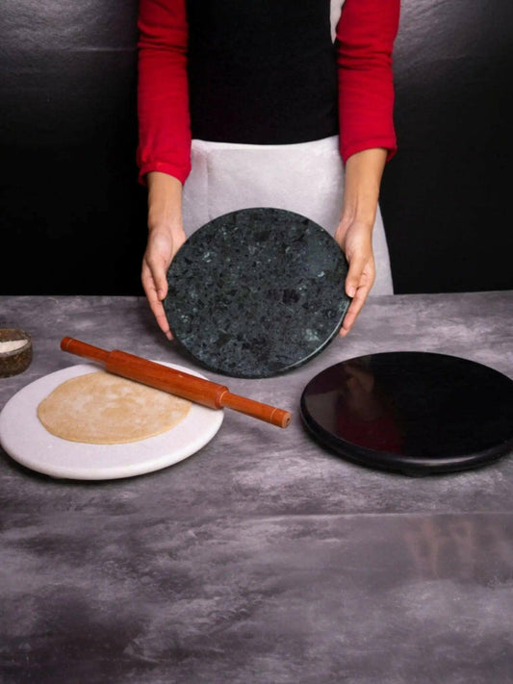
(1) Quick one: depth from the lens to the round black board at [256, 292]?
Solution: ~1.53 metres.
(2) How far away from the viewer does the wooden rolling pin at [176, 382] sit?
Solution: ~1.37 metres.
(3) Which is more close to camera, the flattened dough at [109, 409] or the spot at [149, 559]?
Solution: The spot at [149, 559].
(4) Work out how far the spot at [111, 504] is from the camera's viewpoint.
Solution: ~1.25 metres.
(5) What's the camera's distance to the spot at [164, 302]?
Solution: ~1.56 metres.
